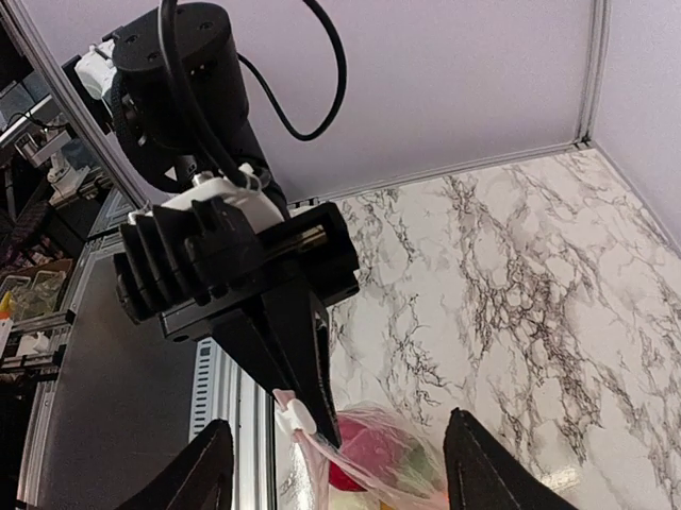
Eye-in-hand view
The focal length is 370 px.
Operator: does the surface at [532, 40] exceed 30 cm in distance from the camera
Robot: Yes.
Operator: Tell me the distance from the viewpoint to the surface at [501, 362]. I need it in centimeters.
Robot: 43.6 cm or so.
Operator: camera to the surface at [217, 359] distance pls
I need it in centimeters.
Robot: The camera is 54.7 cm from the surface at [217, 359].
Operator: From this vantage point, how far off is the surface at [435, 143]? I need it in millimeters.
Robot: Looks like 708 mm.
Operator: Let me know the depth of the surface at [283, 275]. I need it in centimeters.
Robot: It's 15.3 cm away.
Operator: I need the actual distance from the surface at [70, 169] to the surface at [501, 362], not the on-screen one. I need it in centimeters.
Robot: Best guess: 145.3 cm.
